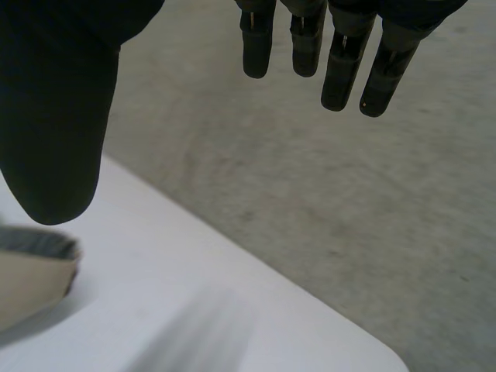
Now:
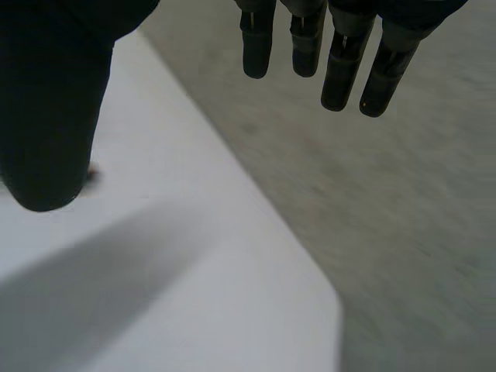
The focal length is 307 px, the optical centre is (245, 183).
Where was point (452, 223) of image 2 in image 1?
[475, 240]
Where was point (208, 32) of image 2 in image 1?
[181, 145]
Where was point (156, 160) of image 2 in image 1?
[171, 283]
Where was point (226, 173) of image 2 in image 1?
[240, 268]
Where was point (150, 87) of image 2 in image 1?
[144, 212]
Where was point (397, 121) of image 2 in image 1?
[380, 165]
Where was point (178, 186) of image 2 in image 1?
[200, 302]
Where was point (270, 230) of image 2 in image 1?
[304, 311]
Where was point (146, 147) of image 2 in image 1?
[157, 274]
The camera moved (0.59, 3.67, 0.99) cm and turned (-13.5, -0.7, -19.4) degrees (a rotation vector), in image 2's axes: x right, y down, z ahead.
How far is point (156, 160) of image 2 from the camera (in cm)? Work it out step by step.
Same point in image 1: (171, 283)
Lens distortion: small
Corrected for the turn = (171, 283) rotated by (13.5, 0.7, 19.4) degrees = (162, 181)
Parallax in y = 181 - 160 = 21 px
Pixels from centre = 181 - 183 = -2 px
Depth = (focal length × move down - pixels from centre × move ahead) / parallax = (307 × 3.67 - (-2) × 0.99) / 21 = (1126.69 - (-1.98)) / 21 = 1128.67 / 21 = 53.7 cm
